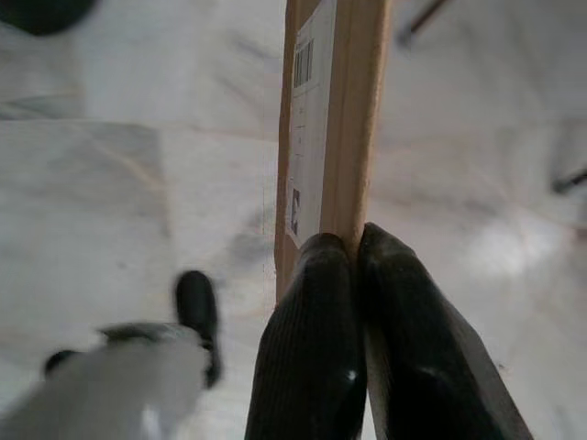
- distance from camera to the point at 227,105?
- 69.1 centimetres.
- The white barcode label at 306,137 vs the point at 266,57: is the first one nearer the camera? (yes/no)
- Yes.
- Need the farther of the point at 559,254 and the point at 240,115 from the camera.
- The point at 559,254.
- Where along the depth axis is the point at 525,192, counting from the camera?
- 82.1 centimetres.
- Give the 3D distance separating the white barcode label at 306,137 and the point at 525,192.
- 84.5 centimetres.
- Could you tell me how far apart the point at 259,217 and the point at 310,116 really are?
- 54.1 centimetres.
